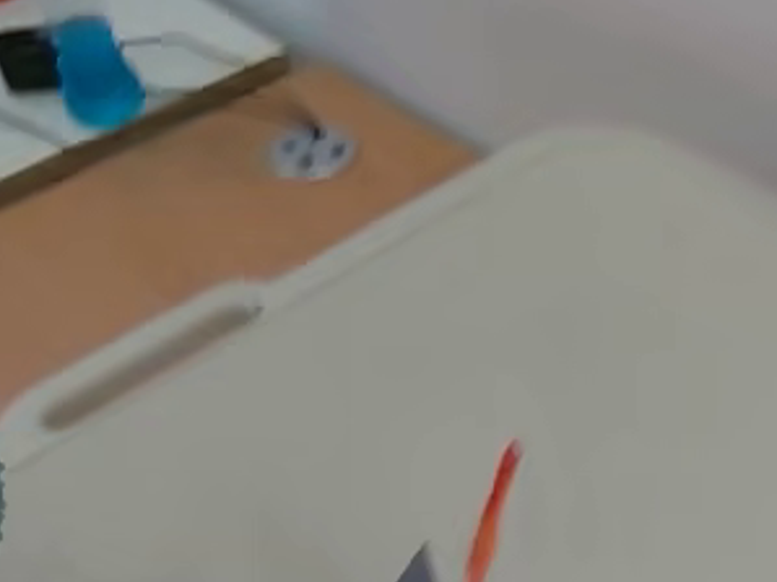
Would the lens need a shorter focus distance for the blue liquid seen at (105, 94) than for the thin orange handle seen at (484, 546)?
Answer: No
Suppose the frame gets spun around a half turn. Would the thin orange handle seen at (484, 546) then be to the left or right of the blue liquid seen at (105, 94)?
Answer: Left
Starting at the camera, which would the arm touch after the shorter straight move, the thin orange handle seen at (484, 546) or the blue liquid seen at (105, 94)?
Answer: The thin orange handle
Which side of the photo, top or bottom, should a crop start from so that the thin orange handle seen at (484, 546) disappears before the blue liquid seen at (105, 94)?
Answer: Bottom
If a printer prints this photo starting from its bottom edge, which of the blue liquid seen at (105, 94) or the thin orange handle seen at (484, 546) gets printed first?
Answer: The thin orange handle
False or true: from the camera, it is false that the thin orange handle seen at (484, 546) is left of the blue liquid seen at (105, 94)?
Answer: True
